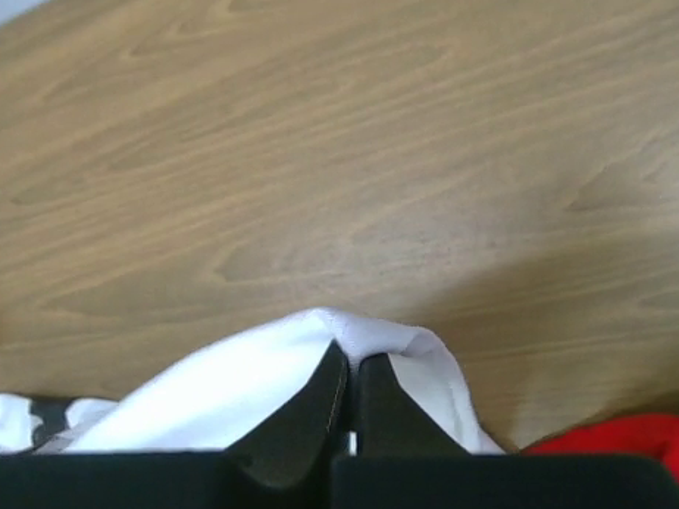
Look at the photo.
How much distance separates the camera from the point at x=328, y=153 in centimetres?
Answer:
It's 37.1 cm away.
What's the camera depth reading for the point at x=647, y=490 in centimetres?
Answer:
3.1 cm.
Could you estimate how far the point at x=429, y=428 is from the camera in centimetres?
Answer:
Around 8.6 cm.
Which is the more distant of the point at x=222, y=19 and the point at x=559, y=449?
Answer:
My answer is the point at x=222, y=19.
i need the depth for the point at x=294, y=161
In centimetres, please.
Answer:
It's about 38.2 cm away.
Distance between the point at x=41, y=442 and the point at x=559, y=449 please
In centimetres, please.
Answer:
Looks like 41.1 cm.
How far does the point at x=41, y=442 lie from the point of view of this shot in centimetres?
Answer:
Somewhere near 48.7 cm.
